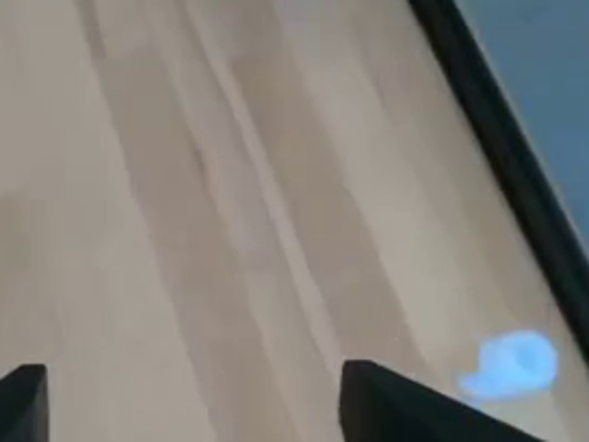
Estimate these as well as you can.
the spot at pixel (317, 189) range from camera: 49.8 cm
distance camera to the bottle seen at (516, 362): 41.8 cm
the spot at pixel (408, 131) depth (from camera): 53.1 cm
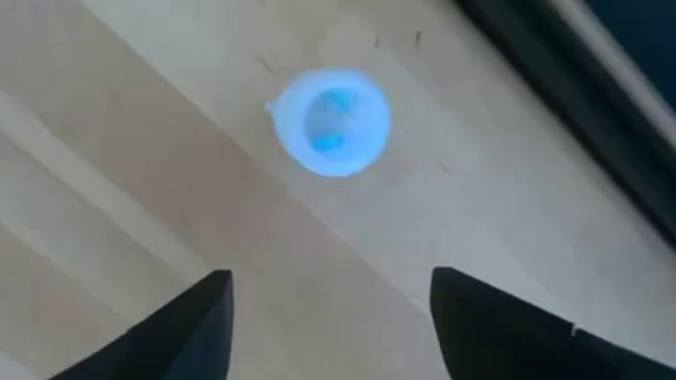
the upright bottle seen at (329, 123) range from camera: 13.8 cm
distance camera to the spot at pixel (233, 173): 19.7 cm
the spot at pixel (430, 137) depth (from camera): 20.8 cm
